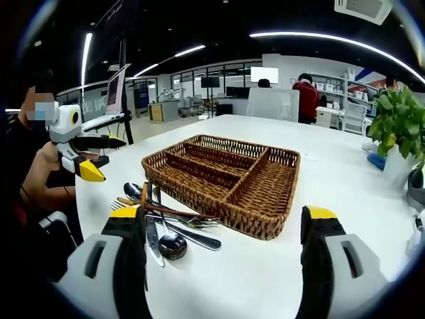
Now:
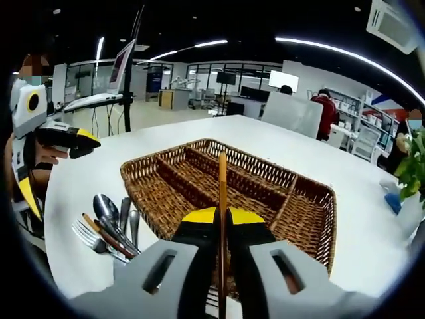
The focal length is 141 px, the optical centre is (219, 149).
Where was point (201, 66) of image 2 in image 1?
[184, 74]
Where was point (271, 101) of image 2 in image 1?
[251, 96]
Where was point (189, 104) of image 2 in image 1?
[179, 113]
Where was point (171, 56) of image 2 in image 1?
[153, 69]
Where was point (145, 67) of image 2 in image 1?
[130, 84]
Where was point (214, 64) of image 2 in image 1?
[196, 70]
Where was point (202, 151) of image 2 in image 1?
[196, 144]
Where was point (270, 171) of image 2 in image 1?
[248, 148]
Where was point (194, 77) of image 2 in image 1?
[179, 86]
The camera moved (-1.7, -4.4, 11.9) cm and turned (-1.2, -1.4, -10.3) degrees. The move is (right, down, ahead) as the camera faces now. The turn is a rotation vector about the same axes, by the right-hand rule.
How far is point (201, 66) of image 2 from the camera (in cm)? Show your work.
In image 1: (184, 74)
Lens distortion: too large to triangulate
Estimated depth: about 530.7 cm
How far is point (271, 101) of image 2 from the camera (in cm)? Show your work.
In image 1: (251, 96)
Lens distortion: too large to triangulate
Estimated depth: about 100.4 cm
